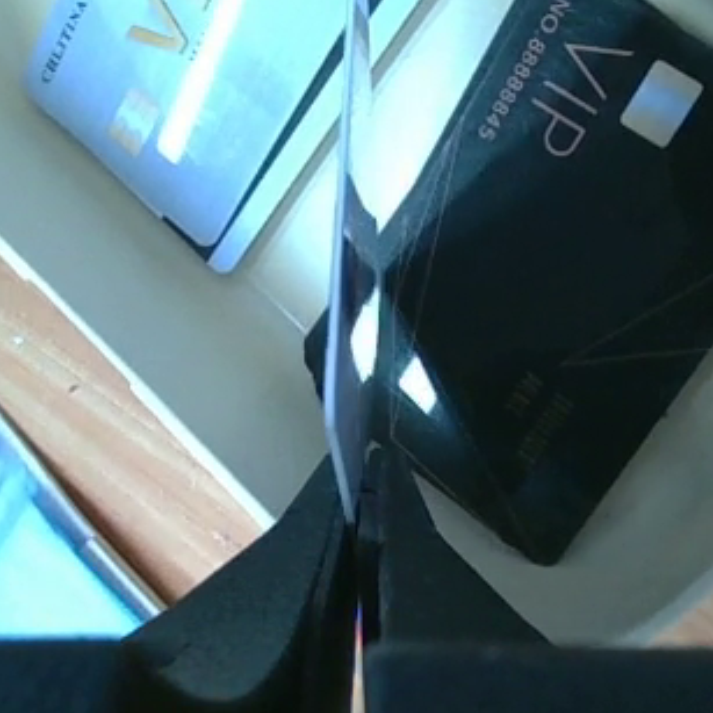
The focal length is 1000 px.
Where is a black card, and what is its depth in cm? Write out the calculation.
Position in the image: (632, 168)
Edge pixels: (435, 155), (704, 355)
Apparent span = sqrt((704 - 435)^2 + (355 - 155)^2) = 335 px
Physical span ≈ 5.3 cm
Depth = focal length * physical span / apparent span = 1000 * 5.3 / 335 = 15.8 cm
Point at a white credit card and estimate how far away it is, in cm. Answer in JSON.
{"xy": [196, 17], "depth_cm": 17.9}
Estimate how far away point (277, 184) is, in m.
0.181
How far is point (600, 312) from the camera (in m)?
0.158
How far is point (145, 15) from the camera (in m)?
0.183
